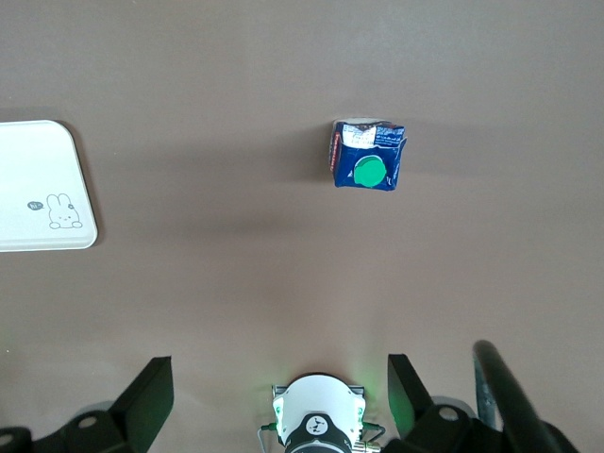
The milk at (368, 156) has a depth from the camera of 37.4 cm.
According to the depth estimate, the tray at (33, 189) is 61.6 cm from the camera.
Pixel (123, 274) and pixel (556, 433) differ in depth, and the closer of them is pixel (556, 433).
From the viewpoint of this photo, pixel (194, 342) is 71.5 cm away.
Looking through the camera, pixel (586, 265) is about 61.8 cm away.
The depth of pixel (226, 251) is 64.2 cm.
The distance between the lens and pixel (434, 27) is 50.6 cm.
